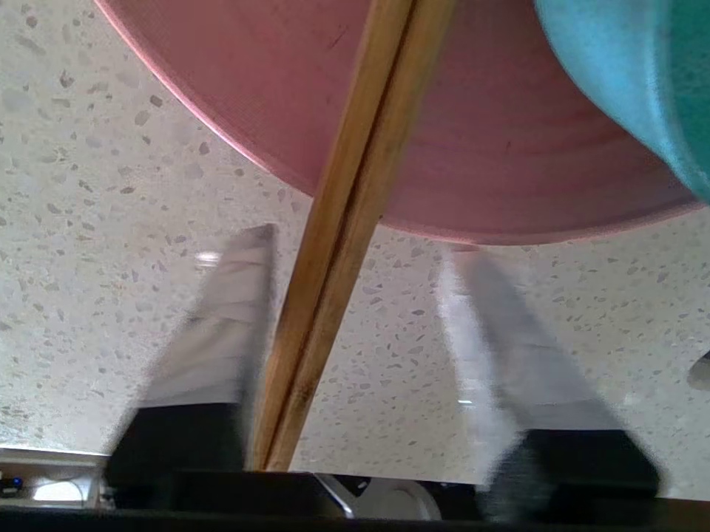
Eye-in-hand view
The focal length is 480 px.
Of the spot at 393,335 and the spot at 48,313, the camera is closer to the spot at 48,313.
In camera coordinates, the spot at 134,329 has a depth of 160 mm.
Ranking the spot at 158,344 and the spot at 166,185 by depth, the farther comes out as the spot at 158,344.
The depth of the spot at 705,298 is 198 mm.
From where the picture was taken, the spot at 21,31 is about 101 mm away.
